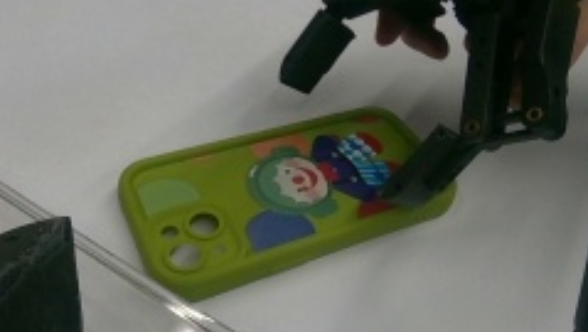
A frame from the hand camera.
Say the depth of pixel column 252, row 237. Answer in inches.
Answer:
About 8.8 inches.
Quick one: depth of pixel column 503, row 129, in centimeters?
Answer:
I'd estimate 20.2 centimeters.
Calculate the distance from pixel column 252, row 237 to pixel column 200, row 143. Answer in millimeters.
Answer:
Around 77 millimeters.
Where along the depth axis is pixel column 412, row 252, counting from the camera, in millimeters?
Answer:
Around 242 millimeters.
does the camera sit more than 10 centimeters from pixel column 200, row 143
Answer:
yes
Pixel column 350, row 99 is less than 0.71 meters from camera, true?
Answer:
yes
